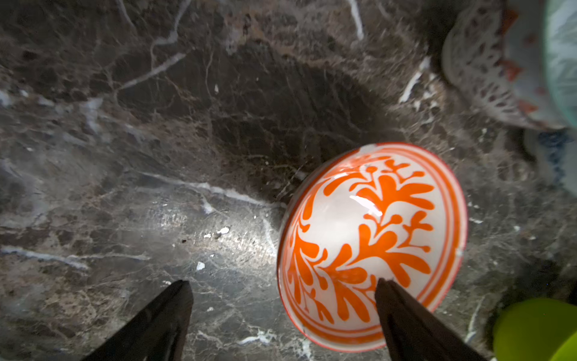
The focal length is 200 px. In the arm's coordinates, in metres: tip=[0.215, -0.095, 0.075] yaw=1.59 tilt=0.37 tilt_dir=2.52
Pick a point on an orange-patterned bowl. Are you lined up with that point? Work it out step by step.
Orange-patterned bowl: at (375, 218)
Going straight down, the gripper lands at: (281, 282)
Offset right in the image ≈ 0.082 m
Offset up in the image ≈ 0.009 m
Image right, in the arm's axes = (cos(yaw), sin(yaw)) = (cos(1.59), sin(1.59)) = (-0.019, 1.000)
Image up, in the arm's axes = (-sin(yaw), cos(yaw)) = (-1.000, -0.019)
Move = offset right * image right + offset up * image up = 0.082 * (-0.019, 1.000) + 0.009 * (-1.000, -0.019) = (-0.011, 0.082) m
Goal = tip + move = (0.215, -0.095) + (-0.011, 0.082) = (0.204, -0.013) m
Distance to move = sqrt((-0.011)^2 + 0.082^2) = 0.083 m
Lined up (within 0.02 m)? 0.083 >= 0.02, so no
